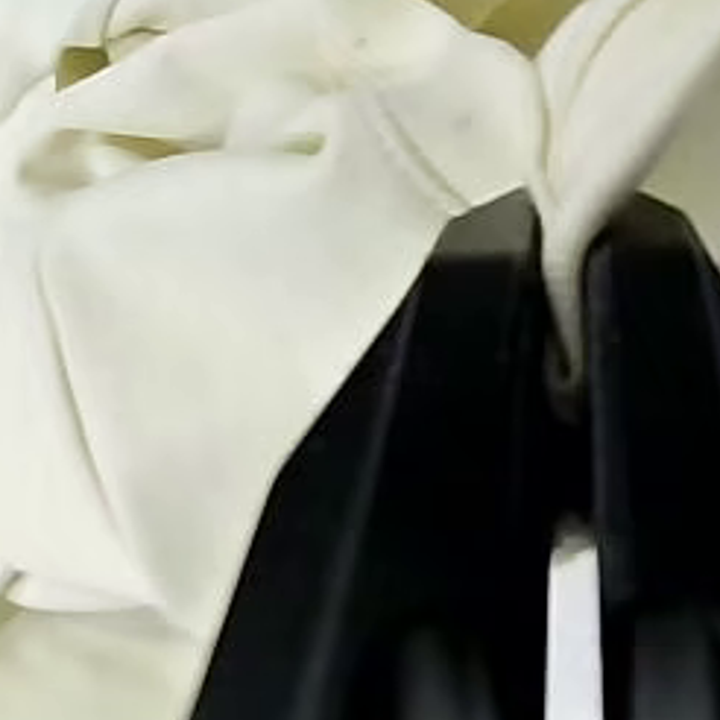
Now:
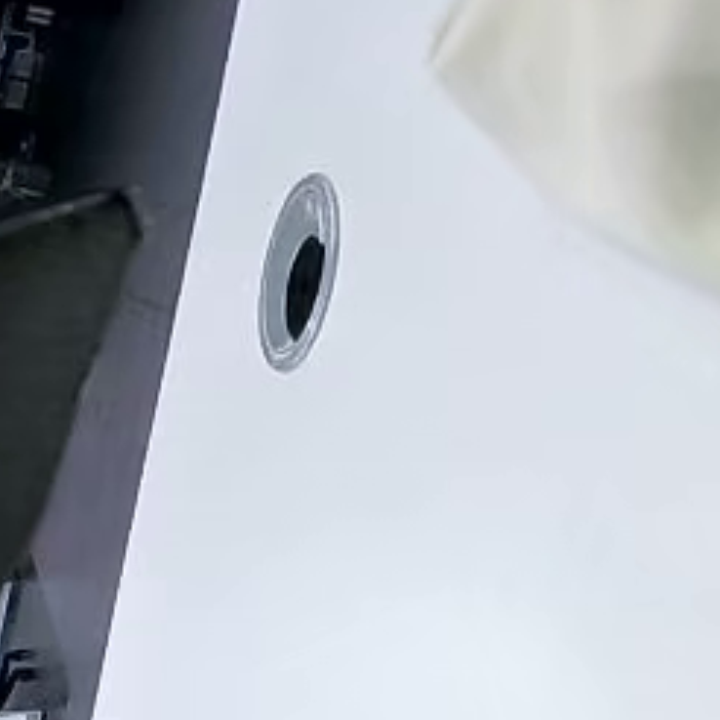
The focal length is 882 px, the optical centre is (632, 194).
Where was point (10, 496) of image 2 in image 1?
on the gripper
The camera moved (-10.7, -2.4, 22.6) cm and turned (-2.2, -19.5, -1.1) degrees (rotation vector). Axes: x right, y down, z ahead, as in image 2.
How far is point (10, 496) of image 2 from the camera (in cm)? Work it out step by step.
Same point in image 1: it moves with the camera, so can't triangulate
Depth ≈ 7.6 cm
